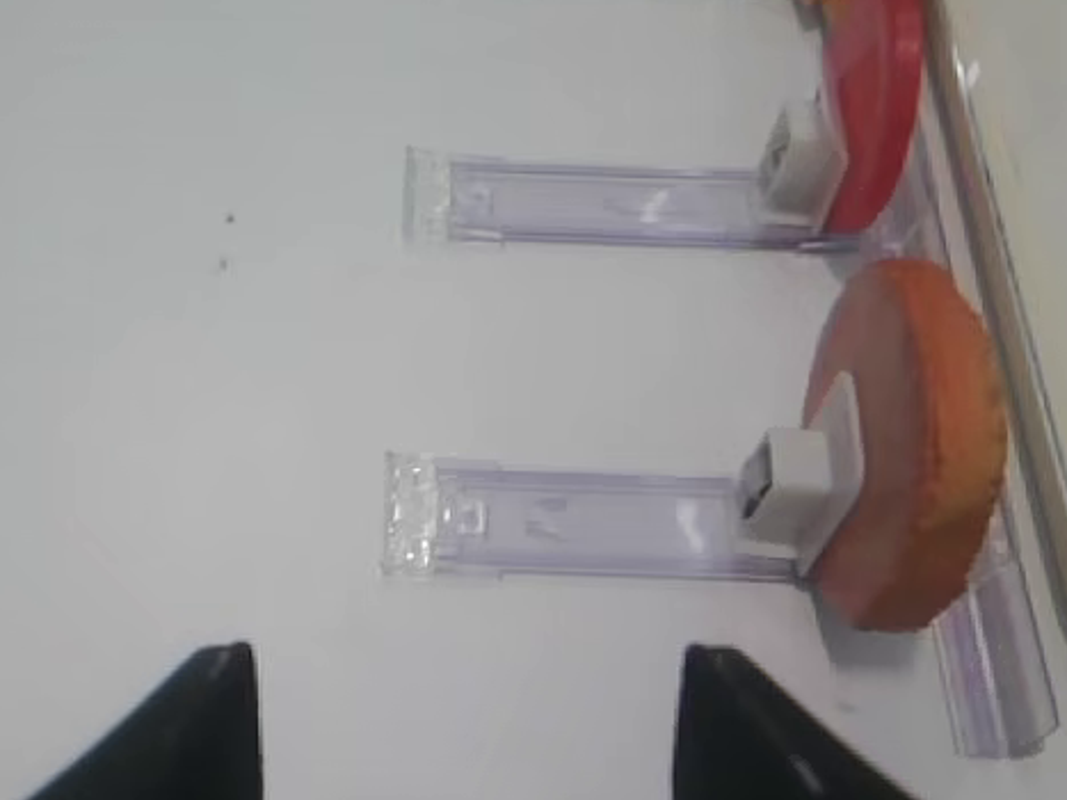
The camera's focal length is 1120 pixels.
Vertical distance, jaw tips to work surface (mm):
189
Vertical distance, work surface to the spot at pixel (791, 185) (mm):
24
